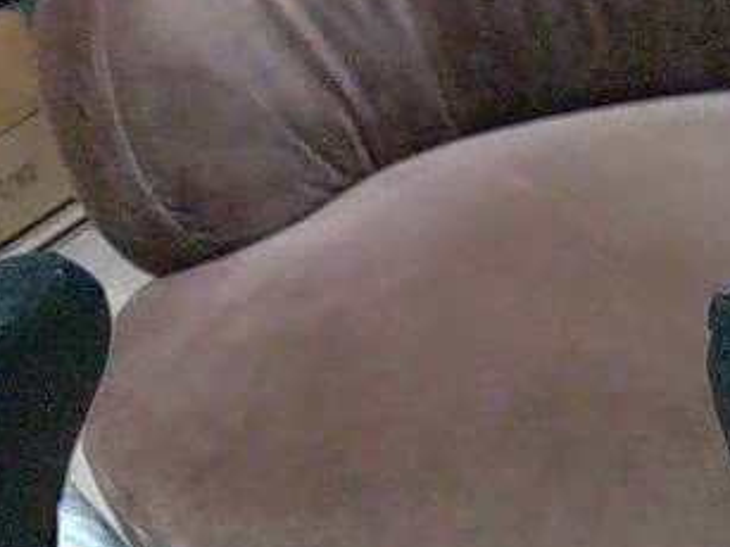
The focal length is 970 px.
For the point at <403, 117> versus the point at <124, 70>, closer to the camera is the point at <124, 70>.
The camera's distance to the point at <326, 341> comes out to 564 mm.
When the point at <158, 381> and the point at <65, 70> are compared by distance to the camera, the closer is the point at <158, 381>.
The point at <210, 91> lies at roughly 742 mm from the camera.
